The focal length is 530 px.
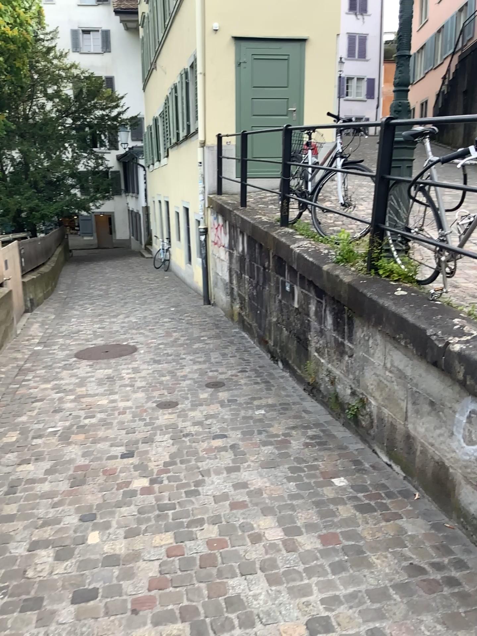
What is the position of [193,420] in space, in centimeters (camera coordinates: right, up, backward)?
(-34, -83, -405)

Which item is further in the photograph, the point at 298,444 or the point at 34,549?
the point at 298,444

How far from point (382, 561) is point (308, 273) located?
228 centimetres

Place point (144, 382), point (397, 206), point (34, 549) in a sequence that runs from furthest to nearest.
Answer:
point (144, 382) → point (397, 206) → point (34, 549)

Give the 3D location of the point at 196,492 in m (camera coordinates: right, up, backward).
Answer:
(-0.23, -1.02, -2.99)

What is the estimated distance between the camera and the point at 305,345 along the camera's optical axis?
464 cm

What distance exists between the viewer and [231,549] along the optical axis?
2.46 m

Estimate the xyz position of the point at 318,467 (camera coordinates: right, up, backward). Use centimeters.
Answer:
(49, -95, -323)

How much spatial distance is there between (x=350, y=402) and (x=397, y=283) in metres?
0.99

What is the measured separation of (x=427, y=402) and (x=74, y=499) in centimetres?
201

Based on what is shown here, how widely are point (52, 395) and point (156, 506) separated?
90.9 inches

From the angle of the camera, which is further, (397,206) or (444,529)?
(397,206)

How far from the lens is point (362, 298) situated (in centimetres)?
328

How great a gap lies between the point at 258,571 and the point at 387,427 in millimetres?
1303

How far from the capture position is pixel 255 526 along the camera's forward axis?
2631mm

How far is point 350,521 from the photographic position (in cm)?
264

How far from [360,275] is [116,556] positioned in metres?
2.22

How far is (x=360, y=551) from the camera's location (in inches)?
94.5

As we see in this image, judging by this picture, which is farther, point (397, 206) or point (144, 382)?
point (144, 382)

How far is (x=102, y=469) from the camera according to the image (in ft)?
10.9

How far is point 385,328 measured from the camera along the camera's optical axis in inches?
121

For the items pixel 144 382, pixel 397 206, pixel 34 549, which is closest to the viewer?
pixel 34 549

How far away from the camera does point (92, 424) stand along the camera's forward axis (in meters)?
4.04
